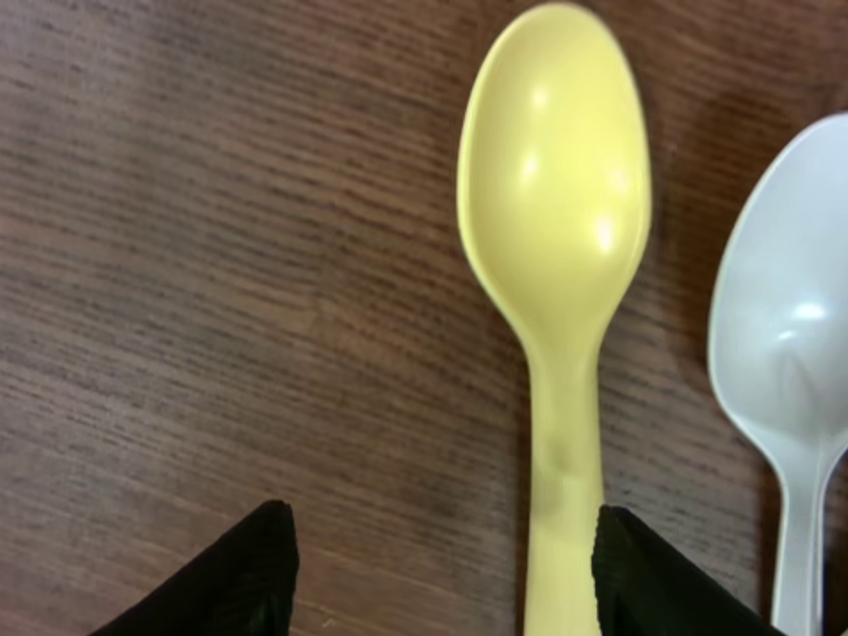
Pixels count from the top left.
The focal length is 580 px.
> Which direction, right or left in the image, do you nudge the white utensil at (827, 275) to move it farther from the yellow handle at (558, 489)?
Right
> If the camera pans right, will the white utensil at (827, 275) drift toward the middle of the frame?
Yes
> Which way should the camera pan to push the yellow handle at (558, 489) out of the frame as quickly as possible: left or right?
Left
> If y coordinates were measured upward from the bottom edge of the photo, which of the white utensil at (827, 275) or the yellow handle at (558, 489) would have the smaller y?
The yellow handle
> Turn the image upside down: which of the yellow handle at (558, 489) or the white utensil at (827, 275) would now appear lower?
The white utensil
